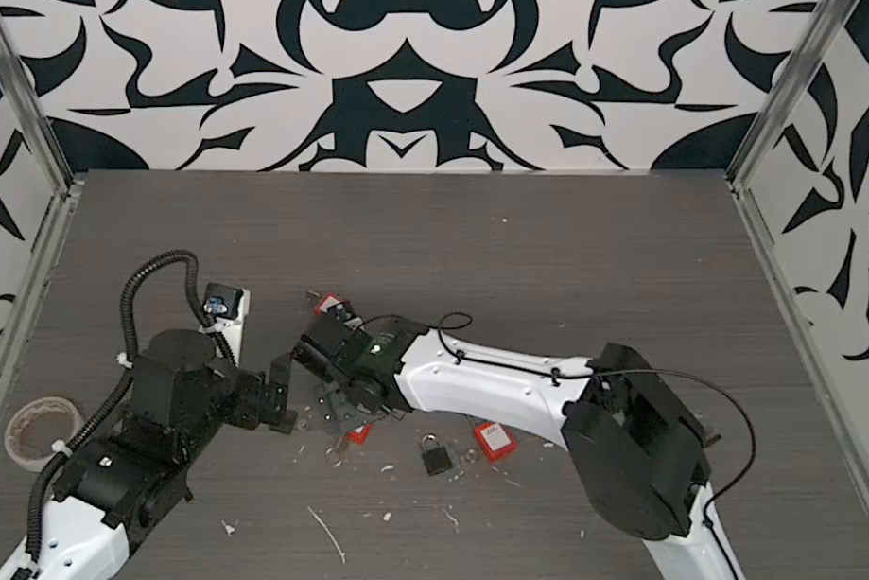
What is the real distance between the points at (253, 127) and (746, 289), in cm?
83.3
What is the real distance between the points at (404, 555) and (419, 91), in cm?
69.8
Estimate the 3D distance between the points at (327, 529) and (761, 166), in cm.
95.0
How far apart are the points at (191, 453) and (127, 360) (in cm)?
10.1
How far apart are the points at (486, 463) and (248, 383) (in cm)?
36.7
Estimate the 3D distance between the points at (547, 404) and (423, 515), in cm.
38.6
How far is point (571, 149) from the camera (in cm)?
125.6
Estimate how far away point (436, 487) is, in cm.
90.1
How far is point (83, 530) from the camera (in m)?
0.521
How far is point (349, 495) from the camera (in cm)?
88.9
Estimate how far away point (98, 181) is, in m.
1.252
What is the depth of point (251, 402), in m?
0.716
